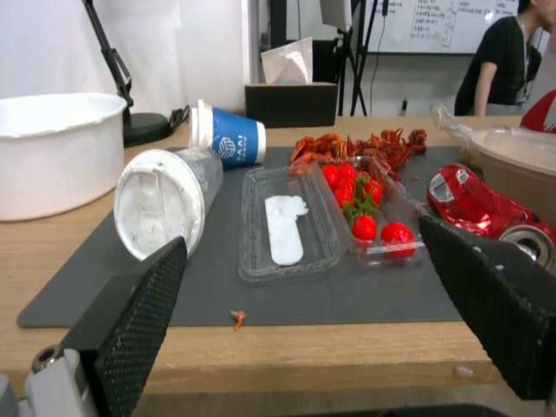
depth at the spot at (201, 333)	23.1 cm
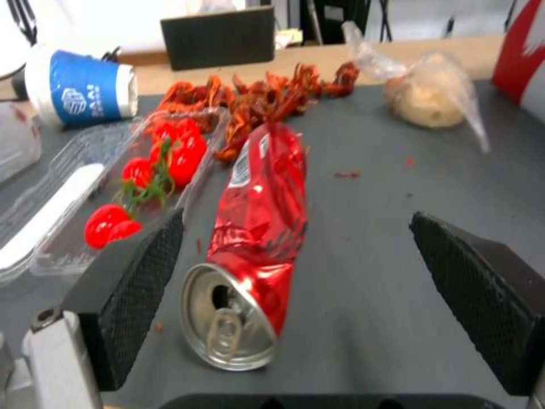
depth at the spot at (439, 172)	25.4 cm
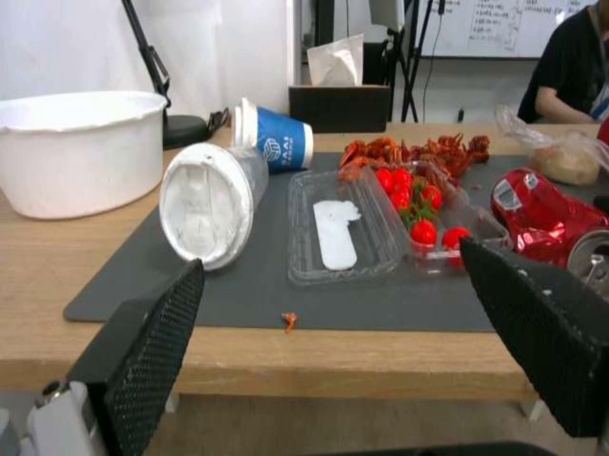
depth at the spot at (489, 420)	105.0 cm
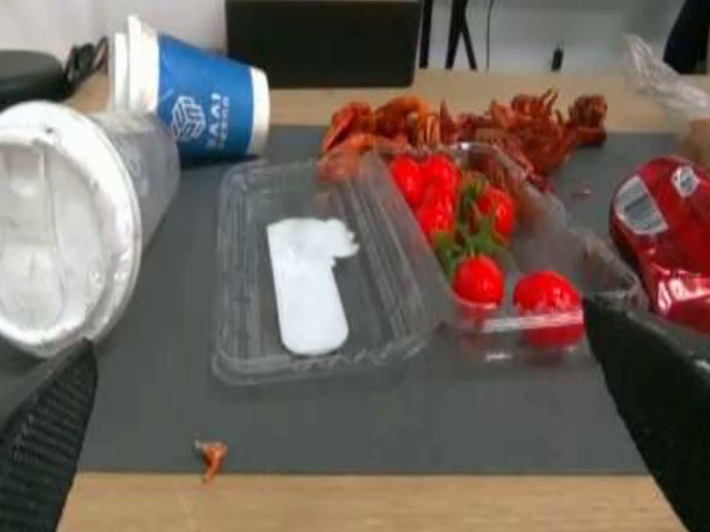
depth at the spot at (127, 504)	21.1 cm
